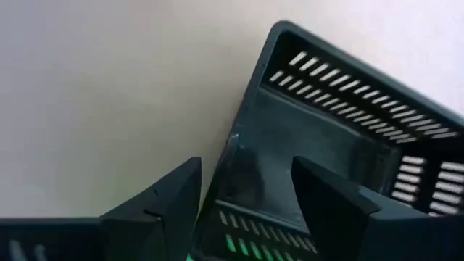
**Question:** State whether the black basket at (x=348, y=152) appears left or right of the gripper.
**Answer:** Right, no doubt.

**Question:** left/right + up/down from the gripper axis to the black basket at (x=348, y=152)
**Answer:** It's 78 mm right and 22 mm down.

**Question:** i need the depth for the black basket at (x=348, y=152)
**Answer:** Depth: 178 mm.

